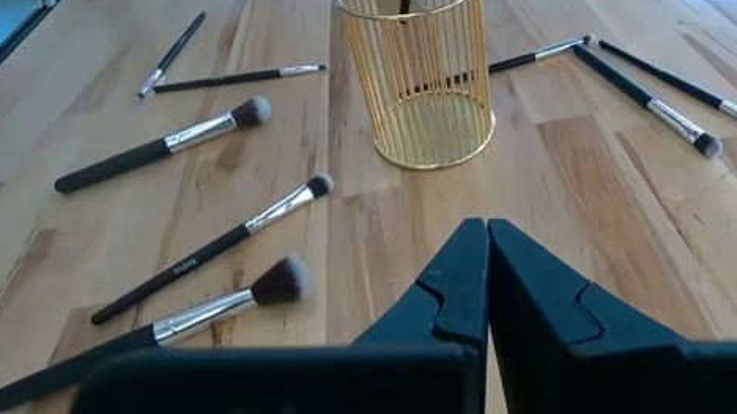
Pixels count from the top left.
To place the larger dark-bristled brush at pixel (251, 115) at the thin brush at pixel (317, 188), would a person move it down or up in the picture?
down
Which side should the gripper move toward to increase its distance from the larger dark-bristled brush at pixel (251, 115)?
right
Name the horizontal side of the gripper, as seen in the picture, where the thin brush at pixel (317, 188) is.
left
